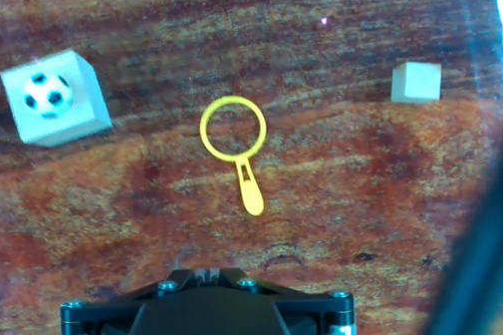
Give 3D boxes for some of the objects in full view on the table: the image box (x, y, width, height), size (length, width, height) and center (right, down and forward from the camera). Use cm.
1. small white cube: [392, 62, 49, 42]; [3.2, 3.1, 3.0]; [14.3, -7.3, 41.7] cm

